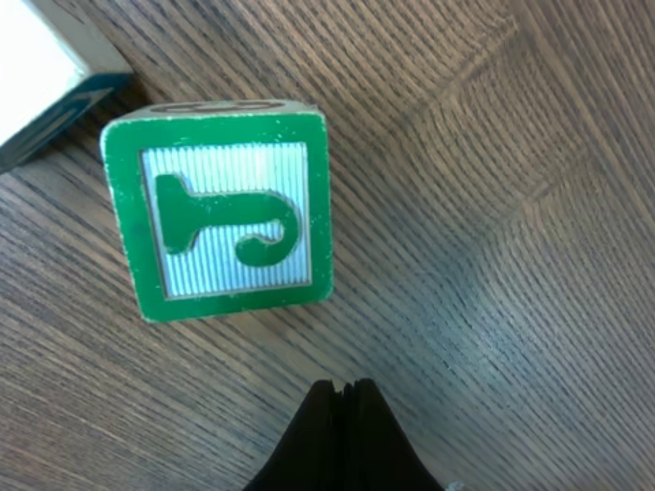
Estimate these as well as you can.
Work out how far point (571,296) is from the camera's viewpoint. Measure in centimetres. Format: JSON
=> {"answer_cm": 12}
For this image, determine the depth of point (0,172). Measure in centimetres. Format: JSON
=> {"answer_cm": 8}
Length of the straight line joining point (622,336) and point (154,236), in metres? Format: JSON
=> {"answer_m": 0.14}
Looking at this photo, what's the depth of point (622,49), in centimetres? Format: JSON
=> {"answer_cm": 10}
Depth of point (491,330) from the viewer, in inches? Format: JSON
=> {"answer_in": 5}
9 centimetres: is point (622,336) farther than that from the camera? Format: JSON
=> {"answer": true}
